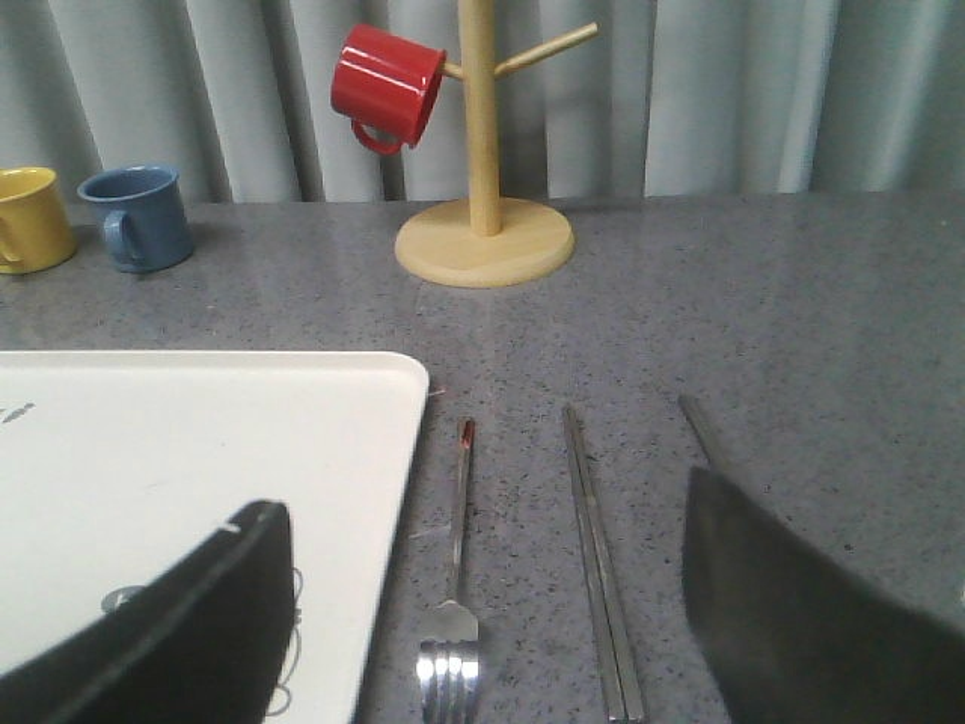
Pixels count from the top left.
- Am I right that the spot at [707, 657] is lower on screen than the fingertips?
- Yep.
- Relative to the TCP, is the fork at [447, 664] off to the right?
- nope
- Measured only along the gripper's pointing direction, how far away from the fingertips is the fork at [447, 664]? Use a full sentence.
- The fingertips would come level with the fork at [447, 664] after a forward move of 13.7 cm.
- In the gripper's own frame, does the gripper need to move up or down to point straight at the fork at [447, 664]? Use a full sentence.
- In gripper coordinates, pointing straight at the fork at [447, 664] requires the gripper to move down.
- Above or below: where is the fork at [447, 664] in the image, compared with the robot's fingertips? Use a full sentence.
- The fork at [447, 664] appears below the robot's fingertips in the image.
